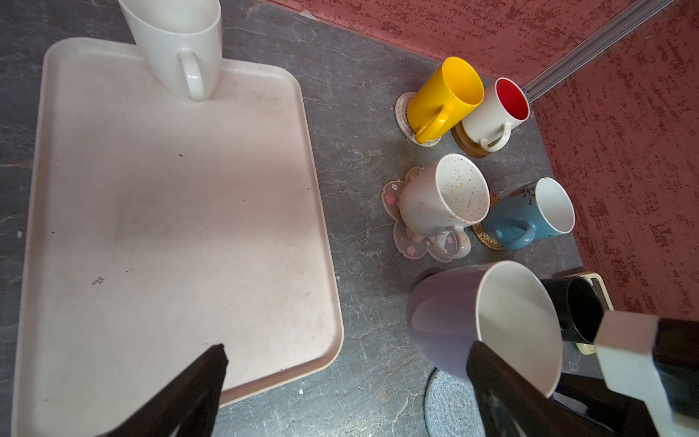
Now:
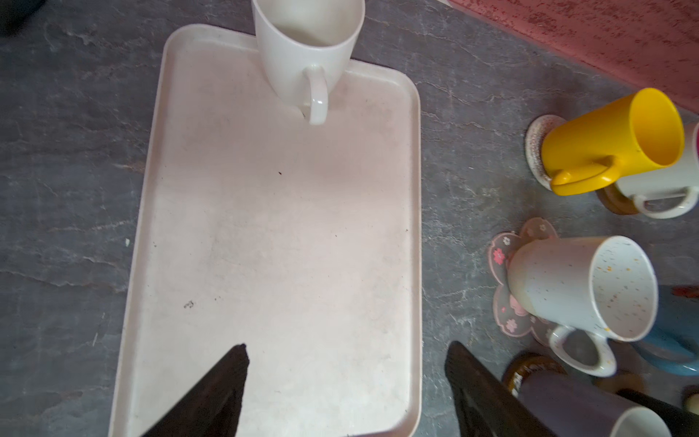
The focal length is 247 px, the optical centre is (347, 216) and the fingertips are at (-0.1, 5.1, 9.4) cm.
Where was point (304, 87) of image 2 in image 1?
[184, 73]
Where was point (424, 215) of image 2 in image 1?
[321, 175]
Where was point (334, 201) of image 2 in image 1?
[237, 172]
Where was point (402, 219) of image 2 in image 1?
[302, 180]
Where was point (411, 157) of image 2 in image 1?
[301, 131]
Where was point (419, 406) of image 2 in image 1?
[342, 328]
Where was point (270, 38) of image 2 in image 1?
[143, 32]
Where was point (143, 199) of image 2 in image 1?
[33, 192]
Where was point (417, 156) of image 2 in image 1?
[305, 129]
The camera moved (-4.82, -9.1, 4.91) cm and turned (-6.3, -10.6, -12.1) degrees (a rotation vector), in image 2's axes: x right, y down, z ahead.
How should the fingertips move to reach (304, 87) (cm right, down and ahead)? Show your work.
Match in image 1: (184, 73)
Lens distortion: small
With the camera's turn undone = (184, 73) rotated by (6.3, 10.6, 12.1) degrees = (268, 23)
Disparity in y = 23 − 87 = -64 px
Pixels from centre = 23 − 216 = -193 px
Depth = (focal length × move down − pixels from centre × move ahead) / disparity = (247 × (-9.1) − (-193) × 4.91) / (-64) = (-2247.7 − (-947.63)) / (-64) = -1300.07 / (-64) = 20.3 cm
Right of the camera ≈ -3.5 cm
Down from the camera ≈ -9.9 cm
Offset = (right, down, depth) − fingertips = (-3.5, -9.9, 20.3) − (-0.1, 5.1, 9.4) = (-3.4, -15.0, 10.9) cm
If I closed now, would that point be between the fingertips? no
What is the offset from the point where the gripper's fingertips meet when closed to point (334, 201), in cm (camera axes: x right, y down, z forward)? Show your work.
Match in image 1: (237, 172)
Lens distortion: small
With the camera's turn undone = (237, 172) rotated by (6.3, 10.6, 12.1) degrees = (299, 130)
Disparity in y = 130 − 201 = -71 px
Pixels from centre = 130 − 216 = -86 px
Depth = (focal length × move down − pixels from centre × move ahead) / disparity = (247 × (-9.1) − (-86) × 4.91) / (-71) = (-2247.7 − (-422.26)) / (-71) = -1825.44 / (-71) = 25.7 cm
Right of the camera = (x − centre x) × depth / focal length = (334 − 347) × 25.7 / 247 = -1.4 cm
Down from the camera = (y − centre y) × depth / focal length = (201 − 216) × 25.7 / 247 = -1.6 cm
Offset = (right, down, depth) − fingertips = (-1.4, -1.6, 25.7) − (-0.1, 5.1, 9.4) = (-1.3, -6.7, 16.3) cm
If I closed now, would that point be between the fingertips? no
